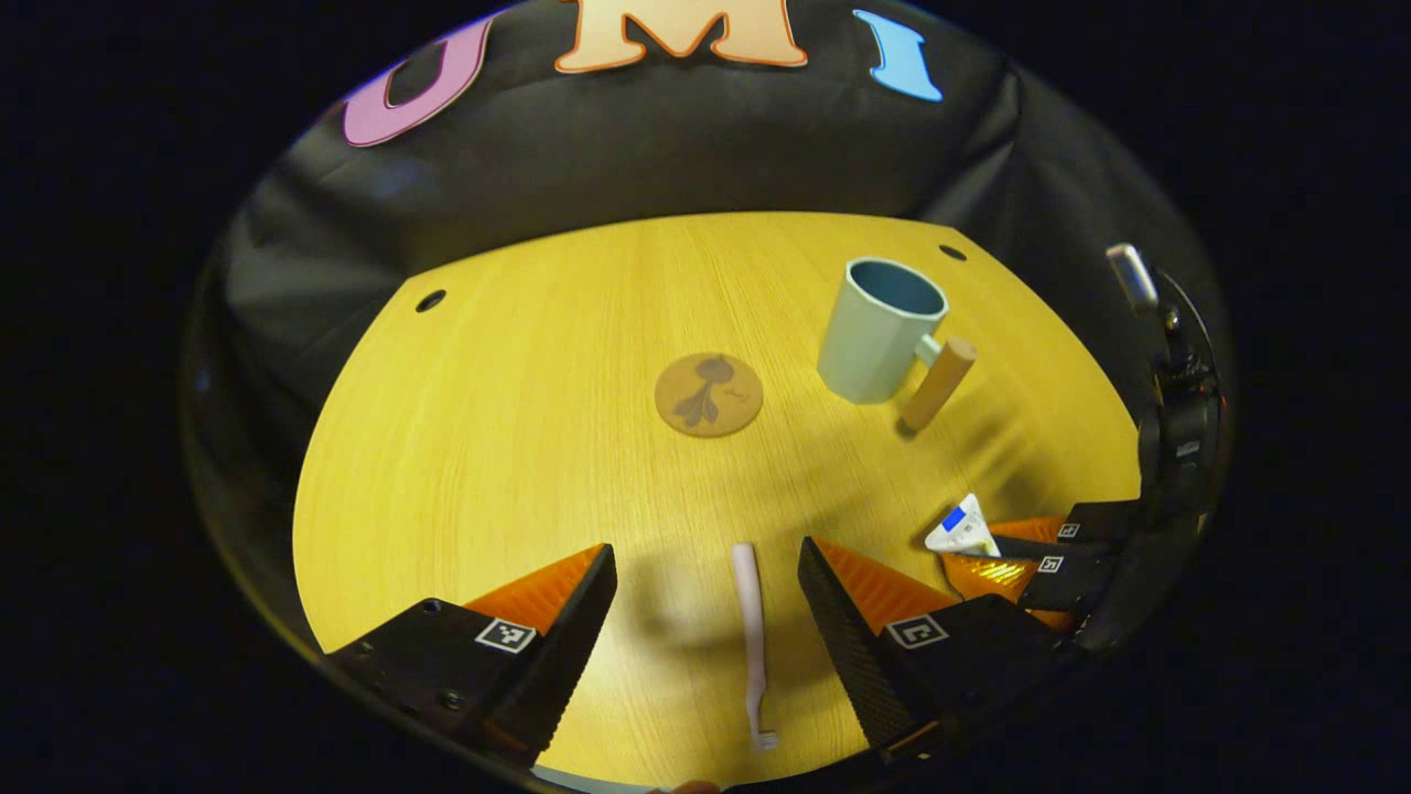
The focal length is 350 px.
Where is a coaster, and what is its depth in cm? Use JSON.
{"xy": [708, 384], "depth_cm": 27.7}
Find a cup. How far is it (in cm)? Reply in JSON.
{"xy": [898, 301], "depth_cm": 24.6}
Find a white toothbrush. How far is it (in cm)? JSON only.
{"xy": [742, 555], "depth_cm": 19.1}
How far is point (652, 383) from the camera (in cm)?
28.6
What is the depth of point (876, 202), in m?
0.496
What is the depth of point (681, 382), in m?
0.281
